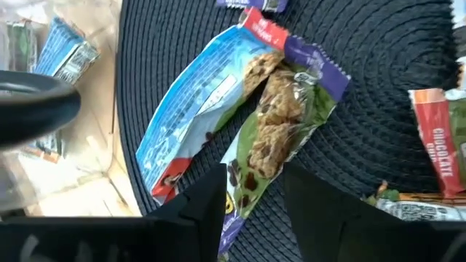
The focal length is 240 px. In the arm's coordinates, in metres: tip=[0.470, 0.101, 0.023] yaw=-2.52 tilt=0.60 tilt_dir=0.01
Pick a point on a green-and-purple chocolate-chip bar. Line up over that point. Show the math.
Green-and-purple chocolate-chip bar: pixel (280, 124)
Where the gripper would land: (259, 173)
Offset right in the image ~ 0.010 m
Offset up in the image ~ 0.022 m
Image right, in the arm's axes = (cos(yaw), sin(yaw)) = (cos(-2.52), sin(-2.52)) = (-0.813, -0.582)
Image up, in the arm's axes = (-sin(yaw), cos(yaw)) = (0.582, -0.813)
Move = offset right * image right + offset up * image up = 0.010 * (-0.813, -0.582) + 0.022 * (0.582, -0.813) = (0.005, -0.024) m
Target = tip + move = (0.470, 0.101) + (0.005, -0.024) = (0.475, 0.077) m
Distance to move = sqrt(0.005**2 + (-0.024)**2) = 0.025 m
Lined up already (within 0.02 m)? 0.025 >= 0.02, so no
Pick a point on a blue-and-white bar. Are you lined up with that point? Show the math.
Blue-and-white bar: pixel (193, 109)
Where the gripper would land: (259, 173)
Offset right in the image ~ -0.034 m
Offset up in the image ~ 0.031 m
Image right, in the arm's axes = (cos(yaw), sin(yaw)) = (cos(-2.52), sin(-2.52)) = (-0.813, -0.582)
Image up, in the arm's axes = (-sin(yaw), cos(yaw)) = (0.582, -0.813)
Move = offset right * image right + offset up * image up = -0.034 * (-0.813, -0.582) + 0.031 * (0.582, -0.813) = (0.046, -0.005) m
Target = tip + move = (0.470, 0.101) + (0.046, -0.005) = (0.516, 0.096) m
Distance to move = sqrt(0.046**2 + (-0.005)**2) = 0.046 m
Lined up (within 0.02 m)? 0.046 >= 0.02, so no
